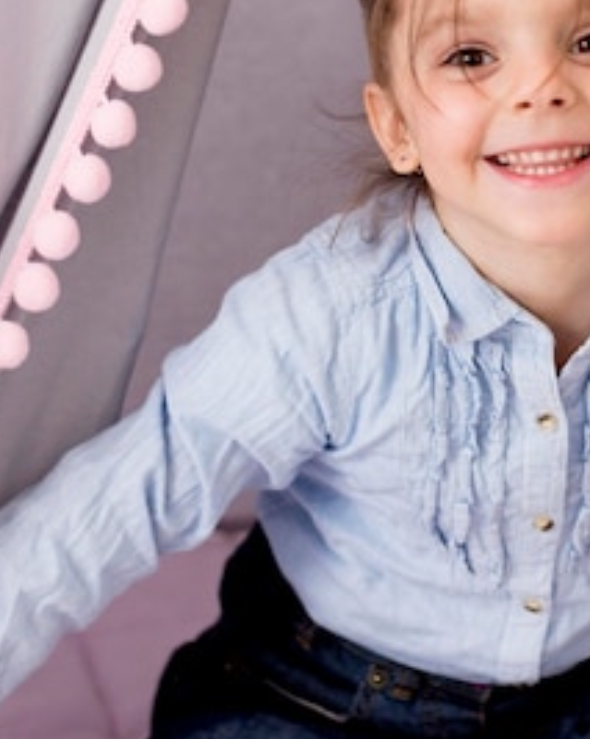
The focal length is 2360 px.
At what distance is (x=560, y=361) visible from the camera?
1.47m

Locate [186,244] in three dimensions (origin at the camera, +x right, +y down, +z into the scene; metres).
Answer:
(-0.09, -0.10, 1.98)

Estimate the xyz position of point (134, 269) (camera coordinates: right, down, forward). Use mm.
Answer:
(-99, -61, 1456)

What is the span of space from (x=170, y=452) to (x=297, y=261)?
0.47 ft

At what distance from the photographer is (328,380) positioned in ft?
4.73

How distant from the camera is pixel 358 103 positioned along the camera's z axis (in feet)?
6.37

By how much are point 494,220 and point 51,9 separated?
28 centimetres

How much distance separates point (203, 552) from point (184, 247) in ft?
0.83

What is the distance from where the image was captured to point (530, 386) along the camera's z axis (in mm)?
1435

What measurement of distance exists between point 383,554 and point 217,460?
0.14 meters

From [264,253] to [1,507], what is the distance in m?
0.56

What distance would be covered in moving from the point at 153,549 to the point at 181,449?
0.06 metres

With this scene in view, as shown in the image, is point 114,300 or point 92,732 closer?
point 114,300

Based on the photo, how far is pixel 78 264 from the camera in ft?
4.74

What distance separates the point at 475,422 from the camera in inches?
56.8

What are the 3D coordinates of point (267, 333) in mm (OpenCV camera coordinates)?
(-17, -22, 1436)

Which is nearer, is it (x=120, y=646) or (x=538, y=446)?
(x=538, y=446)

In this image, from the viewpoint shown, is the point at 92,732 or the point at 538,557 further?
the point at 92,732

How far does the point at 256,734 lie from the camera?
4.97 feet

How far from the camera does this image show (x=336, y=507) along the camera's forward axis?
5.01 feet

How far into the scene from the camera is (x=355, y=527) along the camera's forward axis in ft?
4.99
